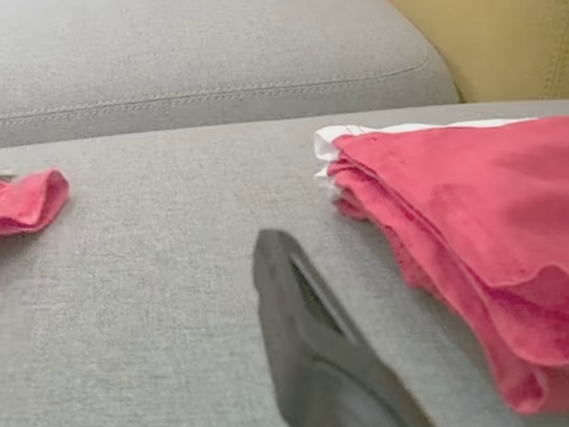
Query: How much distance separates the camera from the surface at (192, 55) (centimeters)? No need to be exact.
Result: 58 cm
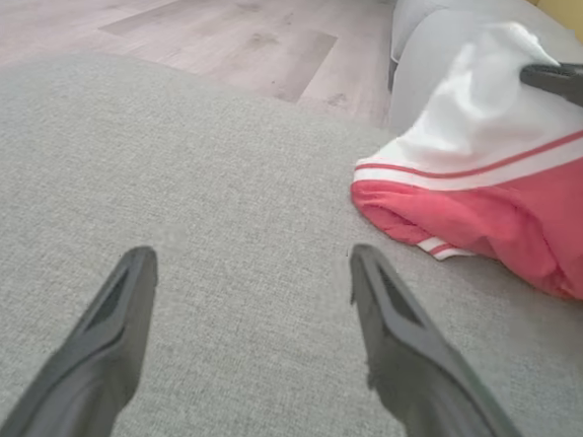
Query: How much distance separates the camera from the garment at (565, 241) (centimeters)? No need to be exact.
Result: 27 cm
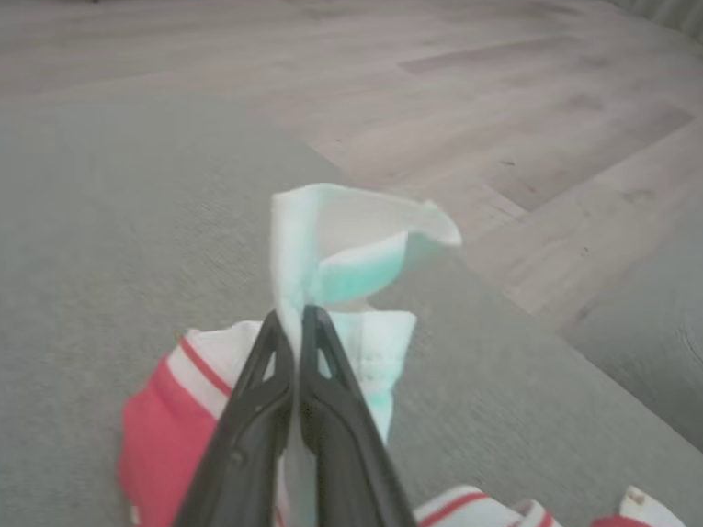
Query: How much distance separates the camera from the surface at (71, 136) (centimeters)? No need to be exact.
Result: 32 cm
